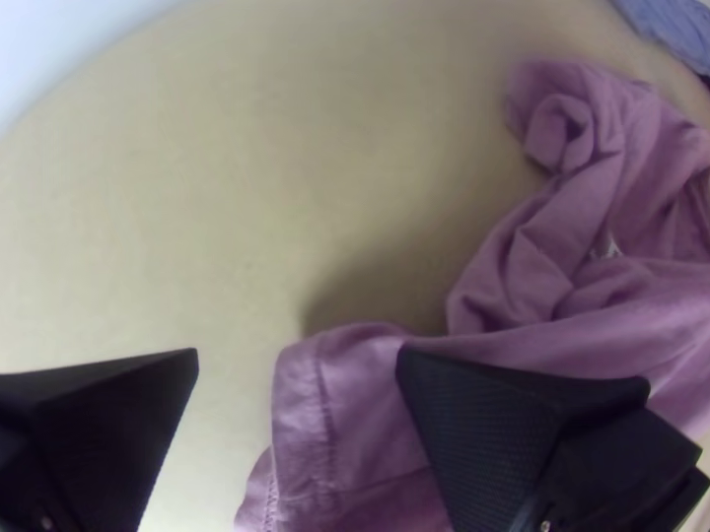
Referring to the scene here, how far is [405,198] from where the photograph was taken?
0.166 metres

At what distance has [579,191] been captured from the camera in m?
0.133

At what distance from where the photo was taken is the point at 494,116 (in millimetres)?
178

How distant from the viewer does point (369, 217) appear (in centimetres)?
16.4

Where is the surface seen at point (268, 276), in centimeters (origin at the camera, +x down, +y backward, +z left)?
(0.5, -15.8, 4.1)

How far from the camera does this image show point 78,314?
15.2 centimetres

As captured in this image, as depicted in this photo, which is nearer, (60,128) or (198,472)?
(198,472)

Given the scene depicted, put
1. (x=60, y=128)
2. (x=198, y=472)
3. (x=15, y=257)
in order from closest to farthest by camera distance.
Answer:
1. (x=198, y=472)
2. (x=15, y=257)
3. (x=60, y=128)

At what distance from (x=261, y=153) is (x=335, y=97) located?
55 mm

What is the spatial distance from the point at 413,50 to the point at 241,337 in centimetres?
20.1

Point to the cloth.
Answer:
(340, 415)

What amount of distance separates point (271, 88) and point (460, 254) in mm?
142

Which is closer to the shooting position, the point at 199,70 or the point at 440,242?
the point at 440,242

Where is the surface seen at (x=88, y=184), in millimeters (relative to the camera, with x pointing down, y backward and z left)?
(-56, -168, 172)

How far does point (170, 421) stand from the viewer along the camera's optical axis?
8.2 centimetres

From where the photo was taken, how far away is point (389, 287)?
0.517 feet

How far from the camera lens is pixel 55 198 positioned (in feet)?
0.548

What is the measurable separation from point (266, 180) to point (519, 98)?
156 millimetres
